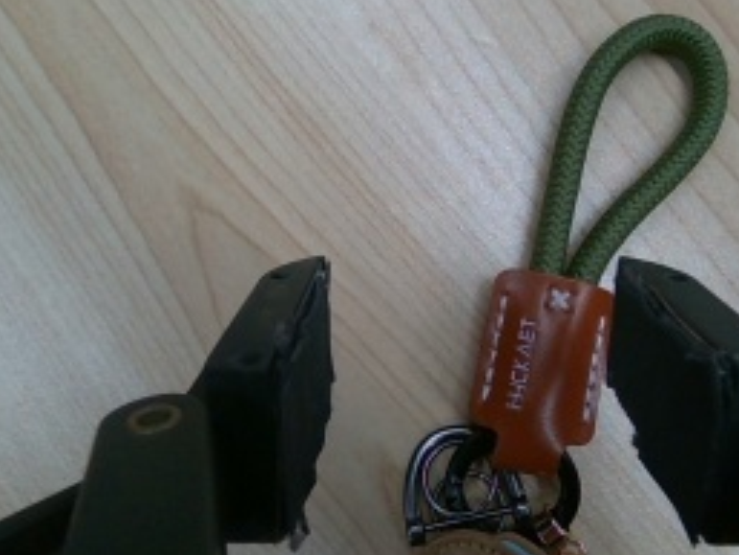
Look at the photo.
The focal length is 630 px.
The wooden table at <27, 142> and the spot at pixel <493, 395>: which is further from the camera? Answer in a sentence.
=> In terms of distance to the camera, between the wooden table at <27, 142> and the spot at pixel <493, 395> the larger belongs to the wooden table at <27, 142>.
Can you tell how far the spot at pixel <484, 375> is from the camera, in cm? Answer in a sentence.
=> Along the camera's viewing axis, the spot at pixel <484, 375> is 12.5 cm out.
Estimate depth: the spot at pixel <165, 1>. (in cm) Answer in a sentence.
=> From the lens, the spot at pixel <165, 1> is about 14.4 cm away.
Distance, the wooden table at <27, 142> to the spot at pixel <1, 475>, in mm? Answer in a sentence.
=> In the real scene, the wooden table at <27, 142> and the spot at pixel <1, 475> are separated by 73 mm, point to point.
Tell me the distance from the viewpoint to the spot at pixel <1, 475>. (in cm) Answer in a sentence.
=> The camera is separated from the spot at pixel <1, 475> by 14.0 cm.
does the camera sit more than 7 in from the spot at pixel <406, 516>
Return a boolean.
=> False
